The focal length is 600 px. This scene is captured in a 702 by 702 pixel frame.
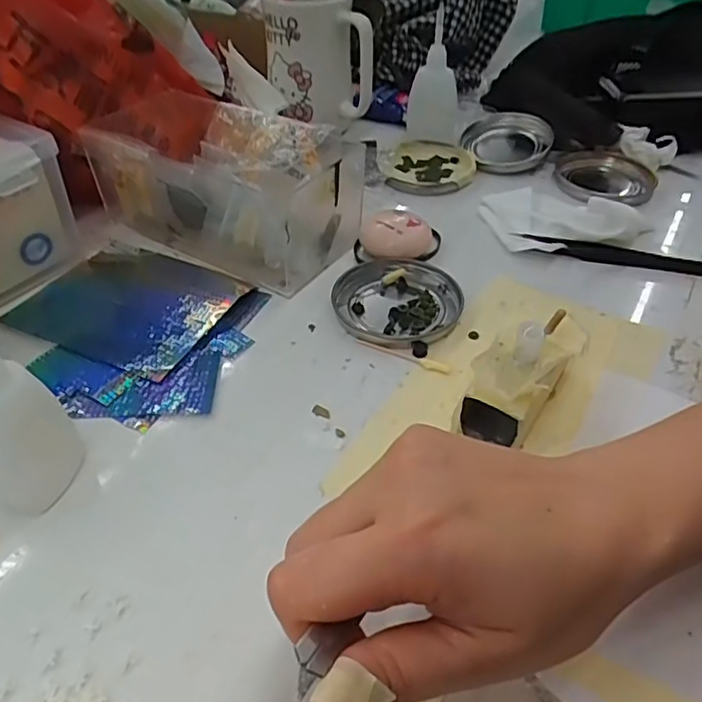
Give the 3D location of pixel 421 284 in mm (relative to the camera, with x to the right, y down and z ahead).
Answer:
(47, -44, 399)

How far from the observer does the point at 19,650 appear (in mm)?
226

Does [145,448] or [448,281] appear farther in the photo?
[448,281]

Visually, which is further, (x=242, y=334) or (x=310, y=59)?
(x=310, y=59)

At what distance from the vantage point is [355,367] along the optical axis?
0.339 meters

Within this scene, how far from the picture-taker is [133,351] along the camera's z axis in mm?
339

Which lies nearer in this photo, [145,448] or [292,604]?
[292,604]

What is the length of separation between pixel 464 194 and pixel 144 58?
254 mm

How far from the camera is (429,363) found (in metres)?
0.338

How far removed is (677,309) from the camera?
38.4cm

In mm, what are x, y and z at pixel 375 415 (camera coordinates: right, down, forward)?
(13, 33, 313)

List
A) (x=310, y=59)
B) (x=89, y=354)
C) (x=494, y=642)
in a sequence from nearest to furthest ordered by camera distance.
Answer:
(x=494, y=642)
(x=89, y=354)
(x=310, y=59)

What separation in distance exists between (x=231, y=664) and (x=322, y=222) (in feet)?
0.869

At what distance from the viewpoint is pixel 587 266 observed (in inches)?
16.37

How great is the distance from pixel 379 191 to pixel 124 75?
0.200m

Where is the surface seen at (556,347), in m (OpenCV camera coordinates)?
(0.103, -0.002, 0.303)

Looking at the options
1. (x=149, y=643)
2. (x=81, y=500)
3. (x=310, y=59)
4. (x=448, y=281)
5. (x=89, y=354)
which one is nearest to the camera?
(x=149, y=643)

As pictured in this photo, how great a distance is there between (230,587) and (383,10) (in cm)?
58.1

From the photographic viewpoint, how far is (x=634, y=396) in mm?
322

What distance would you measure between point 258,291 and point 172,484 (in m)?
0.152

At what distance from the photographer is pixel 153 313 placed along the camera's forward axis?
0.366 meters

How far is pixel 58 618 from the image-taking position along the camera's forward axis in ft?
0.771

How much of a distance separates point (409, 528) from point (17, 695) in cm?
16.1
